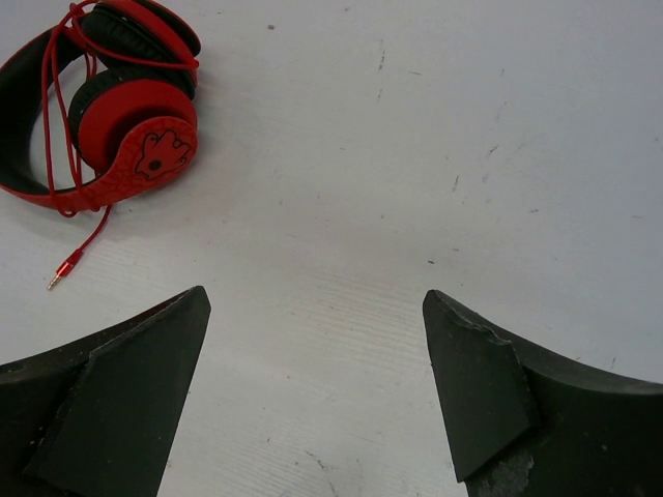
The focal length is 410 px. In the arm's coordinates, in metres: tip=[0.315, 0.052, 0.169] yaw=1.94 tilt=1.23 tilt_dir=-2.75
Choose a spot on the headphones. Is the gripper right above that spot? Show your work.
Headphones: at (130, 121)
Where the gripper would land: (335, 347)
Offset right in the picture ~ -0.135 m
Offset up in the picture ~ 0.141 m
Picture right, in the arm's axes = (cos(yaw), sin(yaw)) = (cos(1.94), sin(1.94)) = (-0.361, 0.933)
Picture up, in the arm's axes = (-sin(yaw), cos(yaw)) = (-0.933, -0.361)
Move = offset right * picture right + offset up * picture up = -0.135 * (-0.361, 0.933) + 0.141 * (-0.933, -0.361) = (-0.083, -0.177) m
Target = tip + move = (0.315, 0.052) + (-0.083, -0.177) = (0.232, -0.125) m
Length of the move = sqrt((-0.083)**2 + (-0.177)**2) = 0.195 m
Lined up (within 0.02 m)? 0.195 >= 0.02, so no
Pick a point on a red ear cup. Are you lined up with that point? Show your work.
Red ear cup: at (122, 97)
Where the gripper would land: (335, 347)
Offset right in the picture ~ -0.137 m
Offset up in the picture ~ 0.153 m
Picture right, in the arm's axes = (cos(yaw), sin(yaw)) = (cos(1.94), sin(1.94)) = (-0.361, 0.933)
Picture up, in the arm's axes = (-sin(yaw), cos(yaw)) = (-0.933, -0.361)
Move = offset right * picture right + offset up * picture up = -0.137 * (-0.361, 0.933) + 0.153 * (-0.933, -0.361) = (-0.093, -0.183) m
Target = tip + move = (0.315, 0.052) + (-0.093, -0.183) = (0.222, -0.131) m
Length of the move = sqrt((-0.093)**2 + (-0.183)**2) = 0.205 m
Lined up (within 0.02 m)? 0.205 >= 0.02, so no
